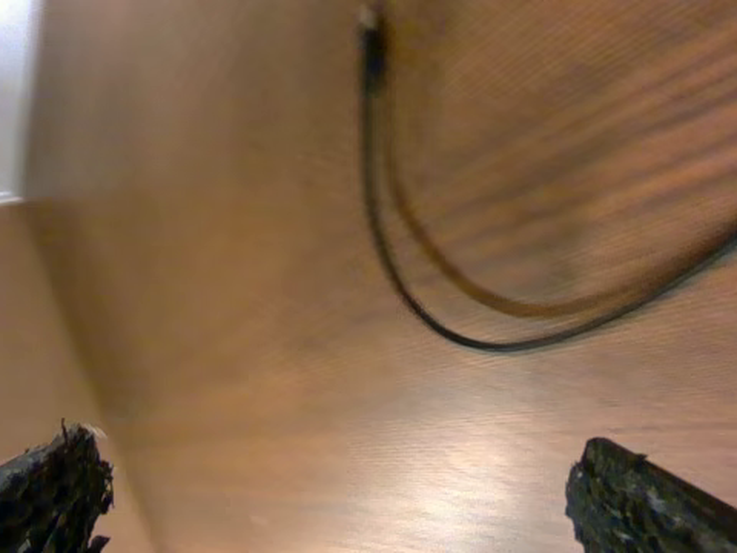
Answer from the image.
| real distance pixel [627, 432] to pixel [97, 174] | 52.3 centimetres |
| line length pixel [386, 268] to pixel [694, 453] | 13.7 centimetres |
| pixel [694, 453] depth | 16.4 centimetres |
